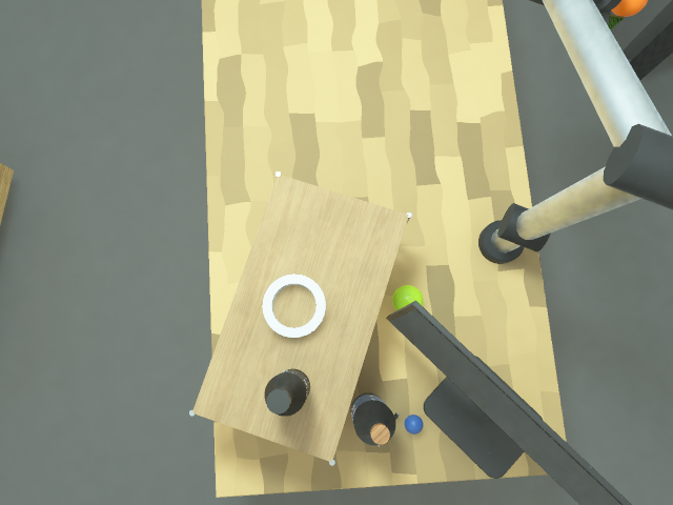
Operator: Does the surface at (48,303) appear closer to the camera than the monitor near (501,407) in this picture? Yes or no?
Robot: No.
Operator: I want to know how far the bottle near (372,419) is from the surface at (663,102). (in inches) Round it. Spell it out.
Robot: Seventy inches.
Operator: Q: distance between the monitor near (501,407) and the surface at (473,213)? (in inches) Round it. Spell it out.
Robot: Twenty inches.
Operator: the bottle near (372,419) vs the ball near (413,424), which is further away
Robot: The ball.
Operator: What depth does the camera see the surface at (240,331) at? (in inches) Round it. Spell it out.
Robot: Thirty-five inches.
